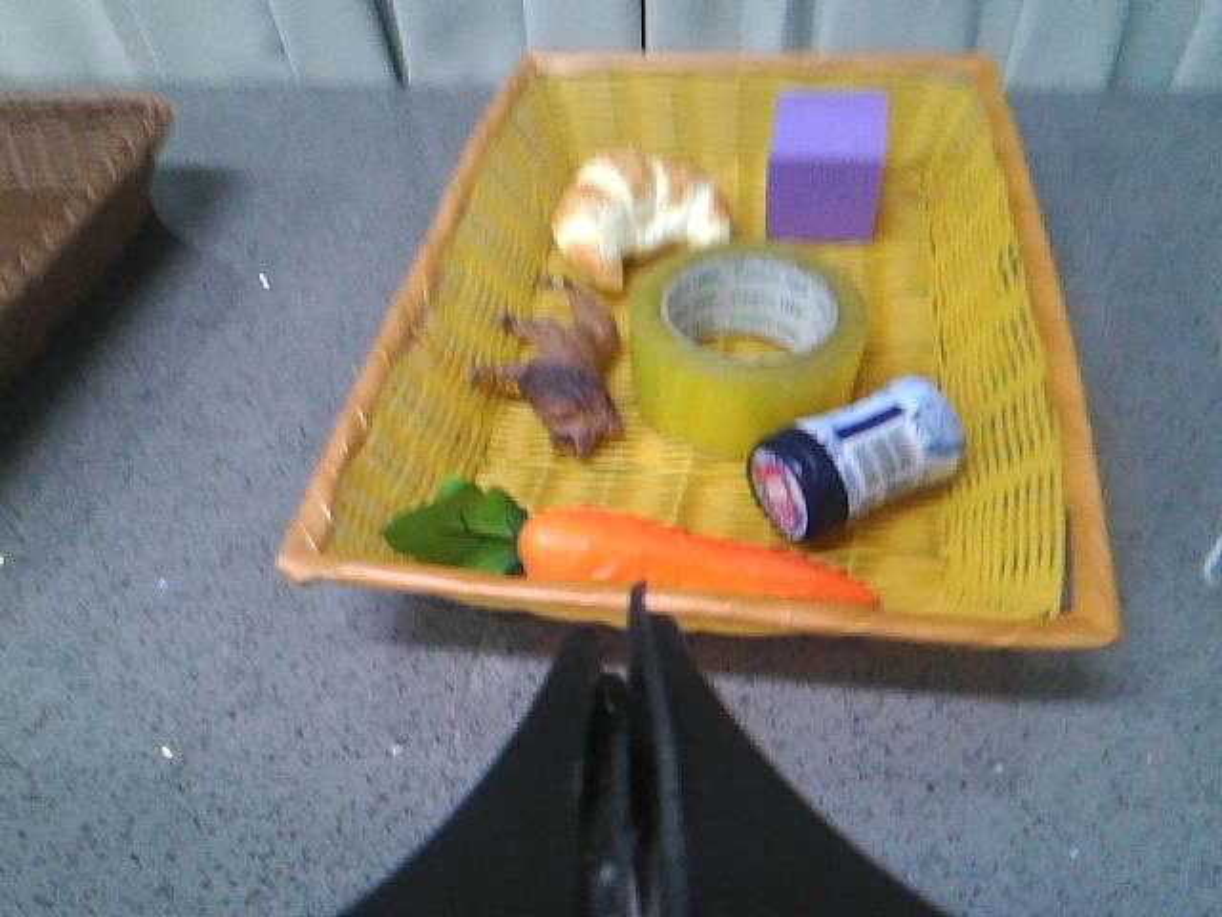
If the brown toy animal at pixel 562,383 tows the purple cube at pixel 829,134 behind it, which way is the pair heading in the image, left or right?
Left.
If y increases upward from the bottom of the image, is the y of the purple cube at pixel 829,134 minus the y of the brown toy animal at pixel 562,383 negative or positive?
Positive.
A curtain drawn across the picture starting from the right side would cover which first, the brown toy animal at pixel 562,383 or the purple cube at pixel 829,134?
The purple cube.
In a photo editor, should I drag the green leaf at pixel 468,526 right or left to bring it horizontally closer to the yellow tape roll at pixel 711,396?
Right.
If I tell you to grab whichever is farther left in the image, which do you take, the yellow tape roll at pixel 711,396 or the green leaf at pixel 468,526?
The green leaf.
